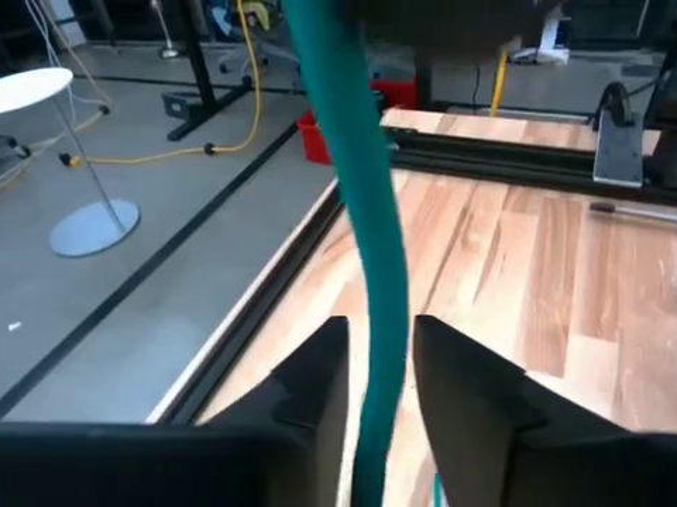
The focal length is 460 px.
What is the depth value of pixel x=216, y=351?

1.4 feet, roughly.

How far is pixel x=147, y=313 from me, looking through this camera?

Roughly 5.3 feet from the viewpoint.

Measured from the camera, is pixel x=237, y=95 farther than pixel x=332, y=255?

Yes.

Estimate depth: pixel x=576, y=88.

8.7 feet, roughly.

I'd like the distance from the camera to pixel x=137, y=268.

Depth: 5.9 feet.

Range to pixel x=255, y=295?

That's 1.5 feet.

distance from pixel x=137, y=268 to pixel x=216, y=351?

~5.1 feet

